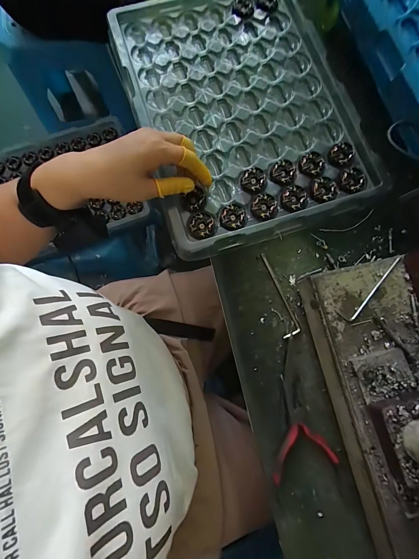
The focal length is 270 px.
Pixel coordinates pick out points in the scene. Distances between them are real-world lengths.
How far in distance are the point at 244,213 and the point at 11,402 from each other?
11.00 inches

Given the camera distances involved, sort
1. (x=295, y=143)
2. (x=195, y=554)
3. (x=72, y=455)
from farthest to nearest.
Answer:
(x=195, y=554) > (x=295, y=143) > (x=72, y=455)

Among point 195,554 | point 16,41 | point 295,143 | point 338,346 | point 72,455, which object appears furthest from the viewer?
point 16,41

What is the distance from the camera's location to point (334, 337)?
0.888 ft

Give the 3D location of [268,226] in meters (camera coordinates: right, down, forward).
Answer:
(0.068, -0.062, 0.318)

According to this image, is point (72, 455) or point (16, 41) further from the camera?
point (16, 41)

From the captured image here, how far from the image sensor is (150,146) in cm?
26.7

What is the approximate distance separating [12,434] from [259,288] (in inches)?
10.07

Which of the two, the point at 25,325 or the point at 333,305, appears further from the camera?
the point at 333,305

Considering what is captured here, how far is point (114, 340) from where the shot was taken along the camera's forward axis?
0.243m

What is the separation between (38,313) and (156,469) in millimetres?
154

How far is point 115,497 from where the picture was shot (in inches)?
7.39

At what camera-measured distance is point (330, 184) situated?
0.339m

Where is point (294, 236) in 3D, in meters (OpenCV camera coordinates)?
(0.106, -0.054, 0.342)

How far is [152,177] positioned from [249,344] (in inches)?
8.46

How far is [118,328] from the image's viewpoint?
0.254m

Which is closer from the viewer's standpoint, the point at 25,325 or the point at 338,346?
the point at 25,325

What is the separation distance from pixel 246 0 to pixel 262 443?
22.93 inches

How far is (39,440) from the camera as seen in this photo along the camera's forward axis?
0.572 ft

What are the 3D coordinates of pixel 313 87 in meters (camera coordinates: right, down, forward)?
(0.142, -0.263, 0.372)

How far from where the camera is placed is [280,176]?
0.342 m

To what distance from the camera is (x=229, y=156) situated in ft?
1.150

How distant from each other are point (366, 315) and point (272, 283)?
0.103m
